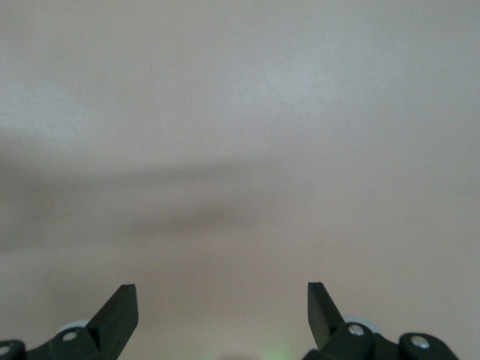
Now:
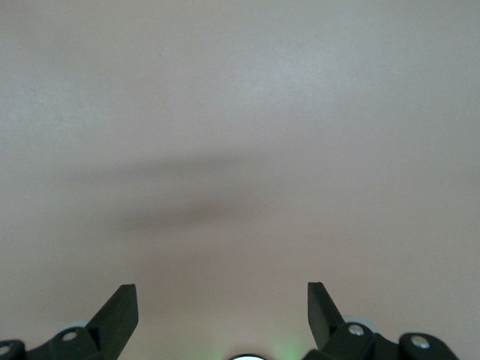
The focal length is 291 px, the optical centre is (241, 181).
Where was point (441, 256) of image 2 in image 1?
[429, 266]
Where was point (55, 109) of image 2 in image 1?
[48, 118]
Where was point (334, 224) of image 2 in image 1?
[321, 233]
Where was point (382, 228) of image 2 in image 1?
[369, 238]
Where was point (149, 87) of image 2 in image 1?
[140, 97]
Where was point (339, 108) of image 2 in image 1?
[325, 119]
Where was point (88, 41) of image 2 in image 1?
[81, 52]
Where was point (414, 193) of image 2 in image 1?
[401, 203]
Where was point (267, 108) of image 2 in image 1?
[255, 118]
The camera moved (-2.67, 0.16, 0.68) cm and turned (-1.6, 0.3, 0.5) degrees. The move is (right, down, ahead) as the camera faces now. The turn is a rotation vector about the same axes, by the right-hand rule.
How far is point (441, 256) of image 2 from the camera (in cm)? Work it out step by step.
Match in image 1: (429, 266)
Lens distortion: small
Corrected for the turn = (429, 266) rotated by (1.6, -0.3, -0.5) degrees = (426, 255)
Disparity in x = 426 - 441 = -15 px
Pixels from centre = 426 - 241 = 185 px
Depth = (focal length * move right - pixels from centre * move ahead) / disparity = (291 * (-2.67) - 185 * 0.68) / (-15) = (-776.97 - 125.8) / (-15) = -902.77 / (-15) = 60.2 cm
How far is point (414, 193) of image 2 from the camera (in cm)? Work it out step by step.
Match in image 1: (401, 203)
Lens distortion: small
Corrected for the turn = (401, 203) rotated by (1.6, -0.3, -0.5) degrees = (399, 193)
Disparity in x = 399 - 414 = -15 px
Pixels from centre = 399 - 241 = 158 px
Depth = (focal length * move right - pixels from centre * move ahead) / disparity = (291 * (-2.67) - 158 * 0.68) / (-15) = (-776.97 - 107.44) / (-15) = -884.41 / (-15) = 59.0 cm
